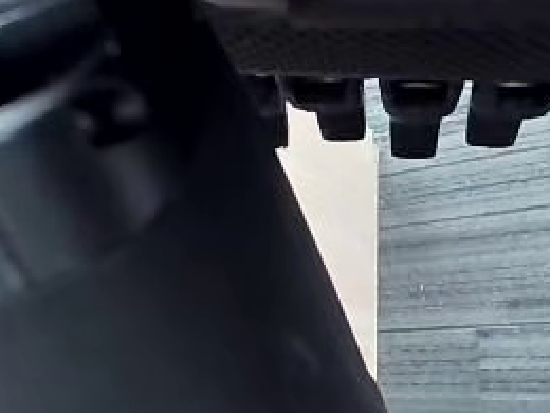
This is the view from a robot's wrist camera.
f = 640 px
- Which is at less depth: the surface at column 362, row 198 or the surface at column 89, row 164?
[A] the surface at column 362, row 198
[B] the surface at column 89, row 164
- B
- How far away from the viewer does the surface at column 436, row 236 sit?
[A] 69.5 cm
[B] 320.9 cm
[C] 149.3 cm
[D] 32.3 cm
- A
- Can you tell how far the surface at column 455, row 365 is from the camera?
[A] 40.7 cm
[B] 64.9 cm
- B
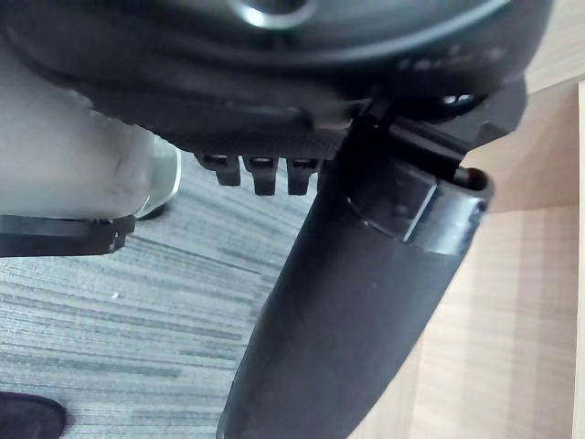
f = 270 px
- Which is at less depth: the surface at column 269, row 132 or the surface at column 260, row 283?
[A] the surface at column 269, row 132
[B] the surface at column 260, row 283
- A
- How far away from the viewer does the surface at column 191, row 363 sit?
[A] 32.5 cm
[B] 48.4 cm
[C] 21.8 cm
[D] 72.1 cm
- B
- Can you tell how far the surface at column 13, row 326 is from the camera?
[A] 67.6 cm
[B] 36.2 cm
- B
